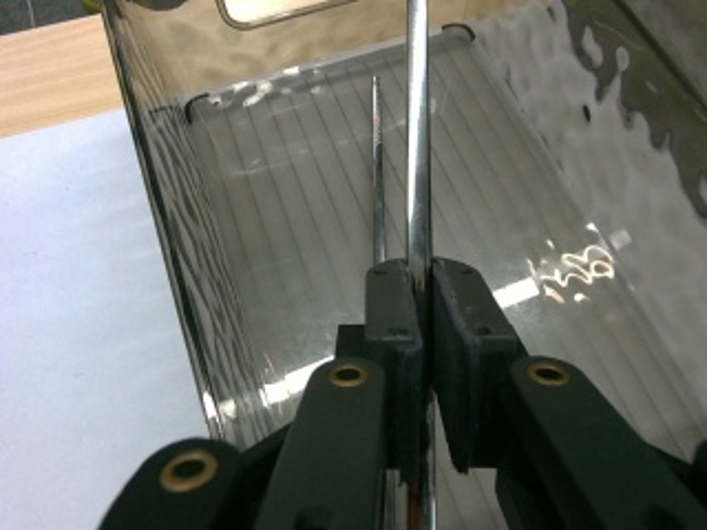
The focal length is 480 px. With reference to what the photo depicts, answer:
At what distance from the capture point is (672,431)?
0.542 feet

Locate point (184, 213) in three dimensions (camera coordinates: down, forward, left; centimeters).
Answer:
(-1.6, 14.7, 5.1)

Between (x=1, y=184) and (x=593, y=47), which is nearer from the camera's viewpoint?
(x=593, y=47)

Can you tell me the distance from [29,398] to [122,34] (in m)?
0.133

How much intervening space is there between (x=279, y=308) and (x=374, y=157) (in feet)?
0.260

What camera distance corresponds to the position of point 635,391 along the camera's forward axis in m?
0.171

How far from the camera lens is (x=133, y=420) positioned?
0.177m

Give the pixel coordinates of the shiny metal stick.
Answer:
(418,133)

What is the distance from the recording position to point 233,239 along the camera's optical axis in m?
0.201

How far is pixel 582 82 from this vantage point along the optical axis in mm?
174

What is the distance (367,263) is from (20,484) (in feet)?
0.473

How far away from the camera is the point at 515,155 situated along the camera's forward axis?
0.211 meters

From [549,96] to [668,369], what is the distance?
0.389 feet

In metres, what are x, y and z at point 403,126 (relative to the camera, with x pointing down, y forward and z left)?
(-0.064, 0.221, -0.023)

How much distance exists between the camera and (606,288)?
18.6 centimetres

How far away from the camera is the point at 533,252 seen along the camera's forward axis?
194 mm

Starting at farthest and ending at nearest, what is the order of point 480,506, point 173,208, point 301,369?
1. point 301,369
2. point 480,506
3. point 173,208

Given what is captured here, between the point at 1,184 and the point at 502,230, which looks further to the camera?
the point at 1,184
